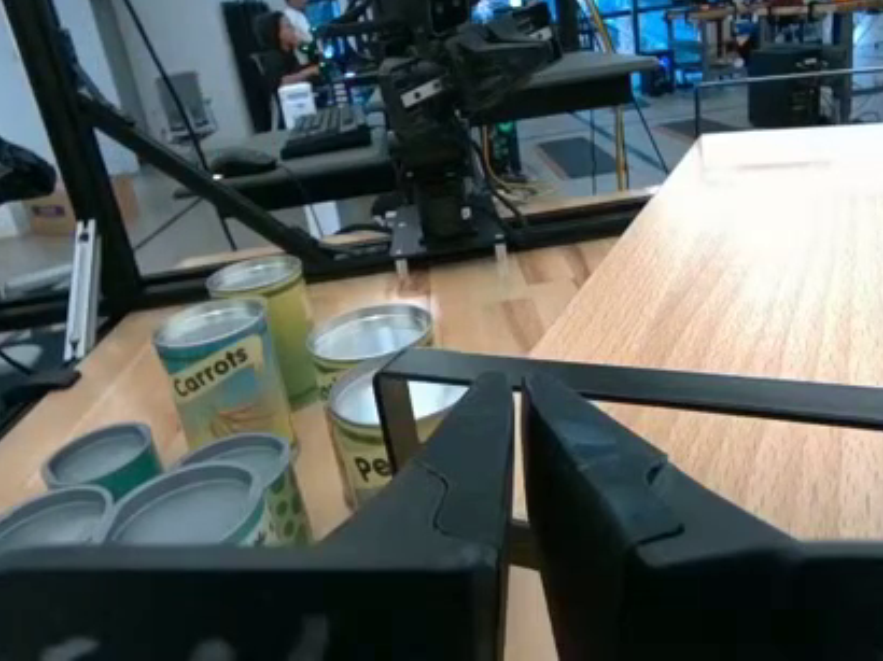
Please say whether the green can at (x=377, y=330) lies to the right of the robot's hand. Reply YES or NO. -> NO.
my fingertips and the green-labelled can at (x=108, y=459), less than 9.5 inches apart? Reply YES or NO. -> NO.
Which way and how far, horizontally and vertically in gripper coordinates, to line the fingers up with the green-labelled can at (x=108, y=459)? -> 22.8 centimetres left, 20.0 centimetres down.
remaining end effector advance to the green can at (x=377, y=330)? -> 24.8 centimetres.
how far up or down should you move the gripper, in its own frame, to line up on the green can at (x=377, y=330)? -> 10.3 centimetres down.
